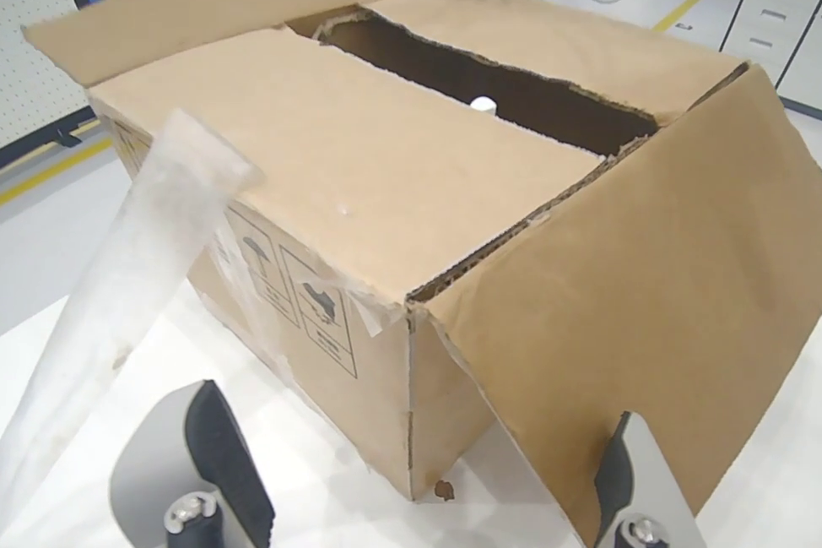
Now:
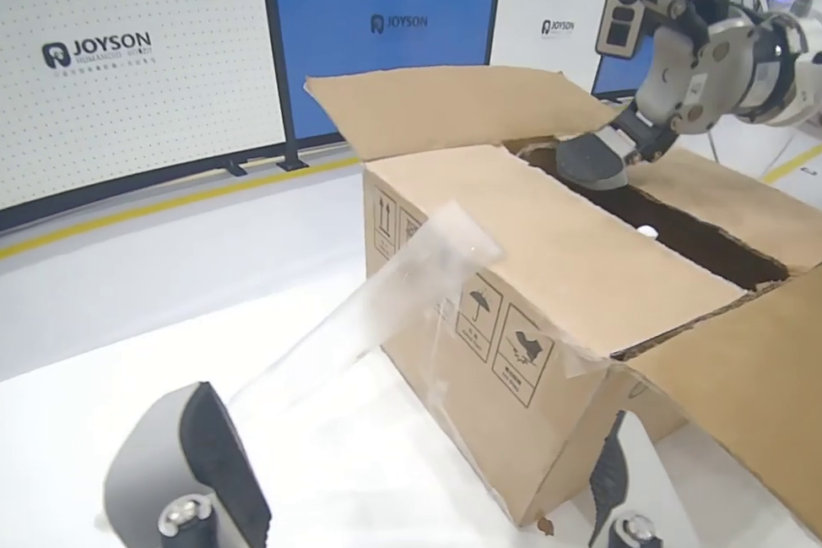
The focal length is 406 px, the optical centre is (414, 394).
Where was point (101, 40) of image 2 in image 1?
out of view
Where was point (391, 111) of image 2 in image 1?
[126, 13]
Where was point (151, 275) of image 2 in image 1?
[2, 289]
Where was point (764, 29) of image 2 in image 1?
out of view
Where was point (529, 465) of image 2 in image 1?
[390, 441]
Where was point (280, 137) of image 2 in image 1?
hidden
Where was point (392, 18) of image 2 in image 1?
out of view
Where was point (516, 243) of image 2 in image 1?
[285, 155]
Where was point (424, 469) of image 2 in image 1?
[295, 462]
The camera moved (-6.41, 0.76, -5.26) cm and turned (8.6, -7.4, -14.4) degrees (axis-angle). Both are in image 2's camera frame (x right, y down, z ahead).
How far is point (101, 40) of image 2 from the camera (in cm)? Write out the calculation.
In image 1: out of view, so can't triangulate
Estimated depth: about 143.2 cm
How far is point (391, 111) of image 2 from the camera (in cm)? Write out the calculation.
In image 1: (126, 13)
Lens distortion: too large to triangulate
Estimated depth: about 32.3 cm
